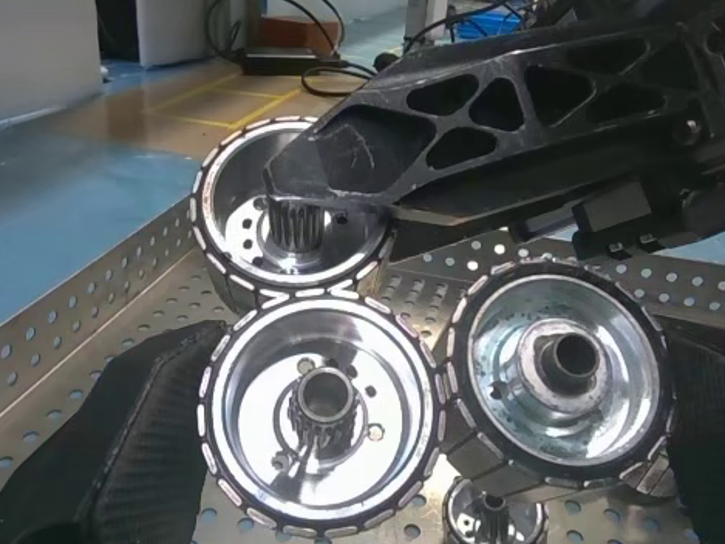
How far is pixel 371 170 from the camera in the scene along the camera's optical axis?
0.316ft

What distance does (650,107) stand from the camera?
102 millimetres

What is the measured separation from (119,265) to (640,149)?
0.28 meters

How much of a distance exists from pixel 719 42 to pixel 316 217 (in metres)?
0.08

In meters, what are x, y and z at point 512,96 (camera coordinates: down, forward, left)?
(-0.027, 0.094, -0.023)

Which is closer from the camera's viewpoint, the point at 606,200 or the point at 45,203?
the point at 606,200

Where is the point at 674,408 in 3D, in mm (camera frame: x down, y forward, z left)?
(19, 84, -44)

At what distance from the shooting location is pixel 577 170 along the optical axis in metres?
0.10

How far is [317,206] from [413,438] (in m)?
0.04

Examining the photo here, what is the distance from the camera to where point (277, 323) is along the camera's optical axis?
87 millimetres

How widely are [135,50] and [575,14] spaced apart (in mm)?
876

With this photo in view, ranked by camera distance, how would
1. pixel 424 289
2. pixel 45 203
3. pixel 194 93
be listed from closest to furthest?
1. pixel 424 289
2. pixel 45 203
3. pixel 194 93

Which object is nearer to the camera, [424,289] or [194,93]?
[424,289]

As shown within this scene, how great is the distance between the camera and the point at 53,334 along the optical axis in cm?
27.8

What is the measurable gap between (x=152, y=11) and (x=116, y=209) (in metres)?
0.51

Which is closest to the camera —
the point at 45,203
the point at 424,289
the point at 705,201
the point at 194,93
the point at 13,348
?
the point at 705,201

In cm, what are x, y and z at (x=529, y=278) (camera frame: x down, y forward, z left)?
(0.1, 9.2, -2.5)

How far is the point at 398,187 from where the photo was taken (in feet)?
0.31

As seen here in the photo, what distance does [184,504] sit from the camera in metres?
0.08

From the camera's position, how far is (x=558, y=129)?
0.310ft

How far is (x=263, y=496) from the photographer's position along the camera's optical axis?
7.8 centimetres

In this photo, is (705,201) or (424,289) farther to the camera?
(424,289)

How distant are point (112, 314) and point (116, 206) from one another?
0.15m
